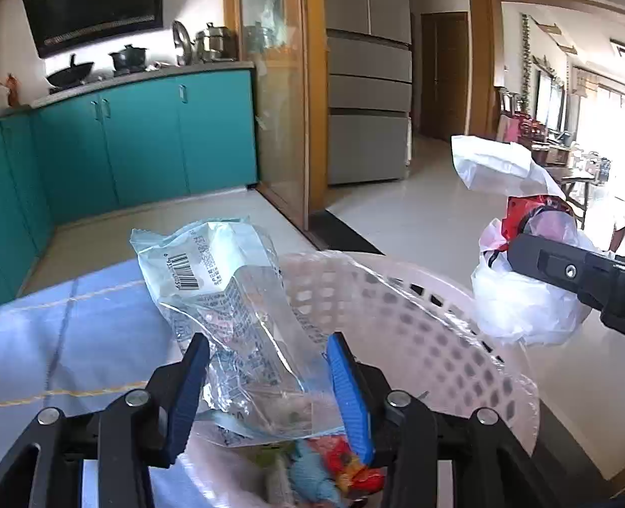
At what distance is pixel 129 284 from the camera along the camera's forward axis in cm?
33.0

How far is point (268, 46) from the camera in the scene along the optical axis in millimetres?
1301

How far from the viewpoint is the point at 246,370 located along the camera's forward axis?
5.21 inches

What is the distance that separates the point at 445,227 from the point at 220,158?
1318 mm

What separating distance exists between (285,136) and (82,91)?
3.617 ft

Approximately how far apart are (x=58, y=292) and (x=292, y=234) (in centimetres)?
112.3

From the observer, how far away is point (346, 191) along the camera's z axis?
1.93 m

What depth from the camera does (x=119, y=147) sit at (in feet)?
4.41

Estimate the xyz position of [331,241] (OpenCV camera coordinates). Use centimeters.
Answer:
(8.4, -5.4, 133.1)

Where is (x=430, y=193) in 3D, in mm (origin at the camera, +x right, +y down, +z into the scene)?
(835, -422, 2025)

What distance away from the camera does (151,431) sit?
5.9 cm

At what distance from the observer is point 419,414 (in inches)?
2.73

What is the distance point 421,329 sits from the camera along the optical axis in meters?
0.30

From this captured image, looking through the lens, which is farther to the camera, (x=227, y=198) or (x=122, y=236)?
(x=227, y=198)

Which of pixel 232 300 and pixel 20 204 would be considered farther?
pixel 20 204

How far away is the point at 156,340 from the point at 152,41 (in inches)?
82.64

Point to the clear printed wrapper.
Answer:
(224, 307)

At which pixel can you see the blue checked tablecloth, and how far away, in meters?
(28, 342), 0.228 meters

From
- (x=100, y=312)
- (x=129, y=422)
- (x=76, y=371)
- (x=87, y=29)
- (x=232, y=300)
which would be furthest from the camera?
(x=87, y=29)
